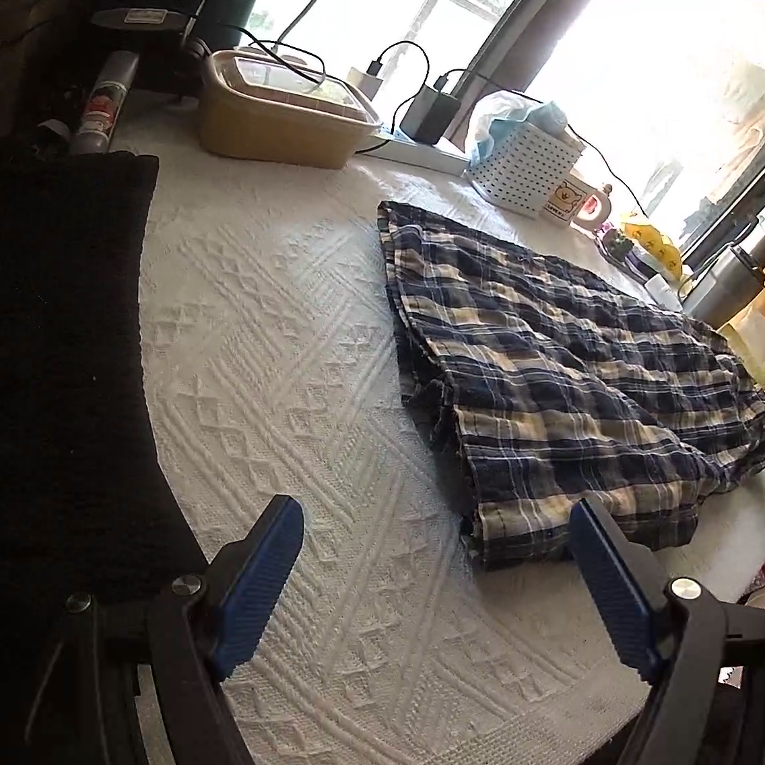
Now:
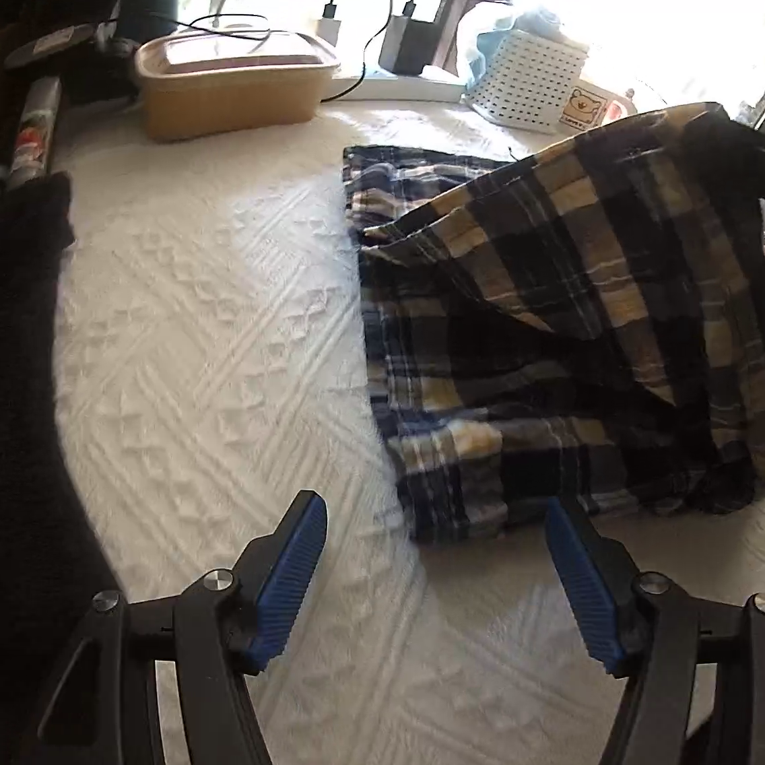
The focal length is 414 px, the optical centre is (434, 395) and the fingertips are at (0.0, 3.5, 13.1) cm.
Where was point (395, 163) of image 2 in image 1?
[422, 225]
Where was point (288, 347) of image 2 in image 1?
[343, 369]
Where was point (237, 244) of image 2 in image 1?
[293, 271]
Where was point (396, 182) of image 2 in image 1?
[426, 245]
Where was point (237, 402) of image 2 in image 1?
[304, 405]
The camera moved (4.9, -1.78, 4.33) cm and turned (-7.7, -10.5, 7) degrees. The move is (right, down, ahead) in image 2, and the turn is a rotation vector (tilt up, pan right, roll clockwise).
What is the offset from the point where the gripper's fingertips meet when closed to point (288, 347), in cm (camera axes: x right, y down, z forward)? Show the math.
In image 1: (343, 369)
Lens distortion: small
Without the rotation = (343, 369) rotated by (7.7, 10.5, -7) degrees = (414, 320)
Shift in x = 414 − 288 = 126 px
Pixels from centre = 414 − 434 = -20 px
Depth = (focal length × move right − pixels from centre × move ahead) ÷ shift = (414 × 4.9 − (-20) × 4.33) ÷ 126 = (2028.6 − (-86.6)) ÷ 126 = 2115.2 ÷ 126 = 16.8 cm
Right of the camera ≈ -6.2 cm
Down from the camera ≈ -2.0 cm
From the fingertips = (right, down, depth) − fingertips = (-6.2, -2.0, 16.8) − (0.0, 3.5, 13.1) = (-6.2, -5.5, 3.7) cm
Between the fingers? no
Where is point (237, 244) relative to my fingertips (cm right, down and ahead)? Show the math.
In image 1: (293, 271)
Lens distortion: too large to triangulate
Depth ≈ 18.5 cm
Right of the camera ≈ -10.1 cm
Down from the camera ≈ -7.7 cm
From the fingertips = (right, down, depth) − fingertips = (-10.1, -7.7, 18.5) − (0.0, 3.5, 13.1) = (-10.1, -11.2, 5.4) cm
Between the fingers? no
